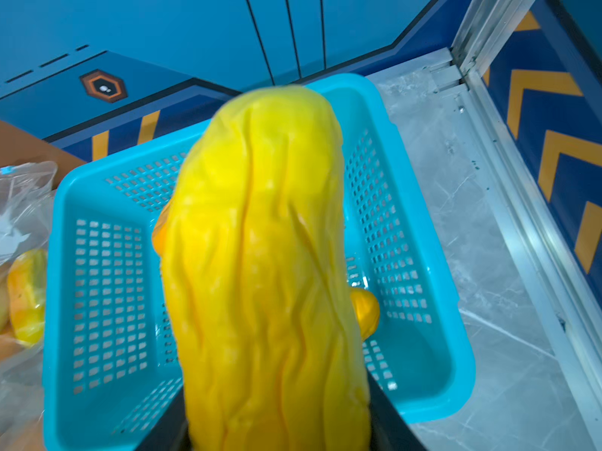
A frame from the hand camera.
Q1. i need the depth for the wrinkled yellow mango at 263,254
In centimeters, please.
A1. 5.3

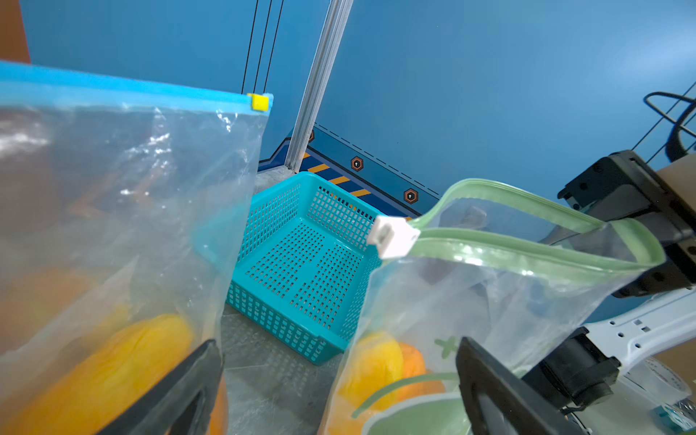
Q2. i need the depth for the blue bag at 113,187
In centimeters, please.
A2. 10.4

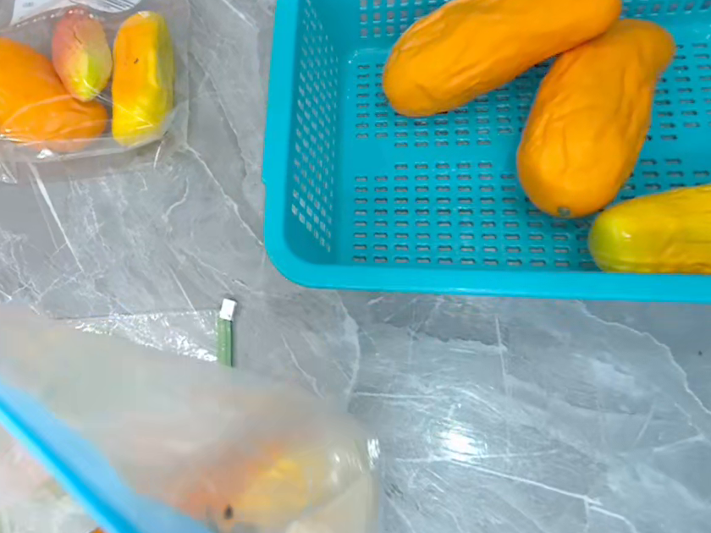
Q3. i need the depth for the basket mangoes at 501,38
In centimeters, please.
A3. 41.4

